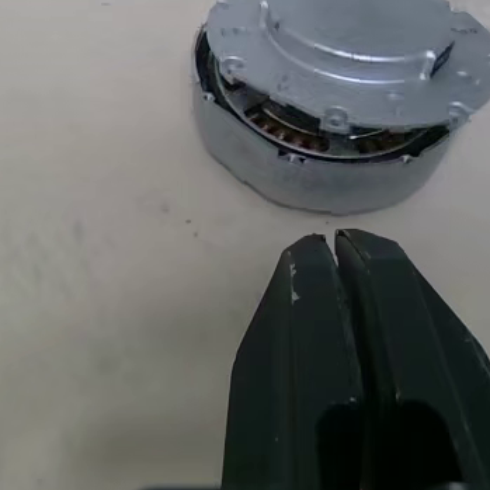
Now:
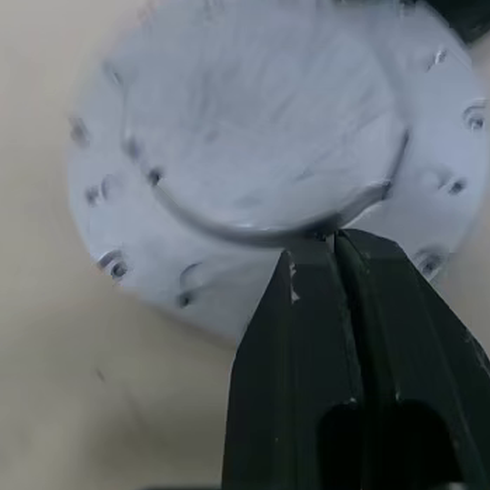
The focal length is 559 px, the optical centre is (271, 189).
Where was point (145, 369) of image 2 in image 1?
[181, 196]
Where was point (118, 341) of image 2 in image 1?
[162, 177]
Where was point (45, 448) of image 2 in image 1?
[109, 235]
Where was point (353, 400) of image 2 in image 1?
on the gripper
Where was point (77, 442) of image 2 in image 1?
[132, 234]
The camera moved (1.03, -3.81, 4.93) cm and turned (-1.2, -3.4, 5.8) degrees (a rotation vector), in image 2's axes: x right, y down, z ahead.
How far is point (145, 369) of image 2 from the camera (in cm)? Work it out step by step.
Match in image 1: (181, 196)
Lens distortion: small
Corrected for the turn = (181, 196) rotated by (1.2, 3.4, -5.8) degrees = (215, 192)
Parallax in y = 192 - 369 = -177 px
Pixels from centre = 192 - 189 = 3 px
Depth = (focal length × move down - pixels from centre × move ahead) / parallax = (559 × (-3.81) - 3 × 4.93) / (-177) = (-2129.79 - 14.79) / (-177) = -2144.58 / (-177) = 12.1 cm
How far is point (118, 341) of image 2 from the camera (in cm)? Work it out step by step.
Match in image 1: (162, 177)
Lens distortion: small
Corrected for the turn = (162, 177) rotated by (1.2, 3.4, -5.8) degrees = (195, 175)
Parallax in y = 175 - 341 = -166 px
Pixels from centre = 175 - 189 = -14 px
Depth = (focal length × move down - pixels from centre × move ahead) / parallax = (559 × (-3.81) - (-14) × 4.93) / (-166) = (-2129.79 - (-69.02)) / (-166) = -2060.77 / (-166) = 12.4 cm
